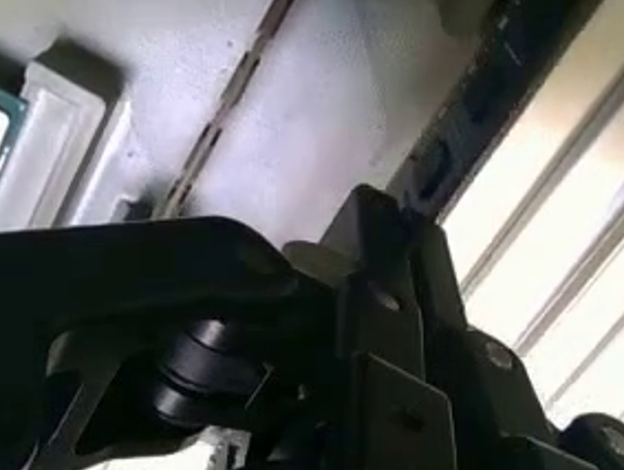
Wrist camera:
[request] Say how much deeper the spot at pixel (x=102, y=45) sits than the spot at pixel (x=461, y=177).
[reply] Approximately 1.6 inches.
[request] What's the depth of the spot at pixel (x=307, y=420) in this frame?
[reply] That's 3.9 inches.
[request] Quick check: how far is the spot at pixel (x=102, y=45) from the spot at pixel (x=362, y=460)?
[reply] 5.2 inches
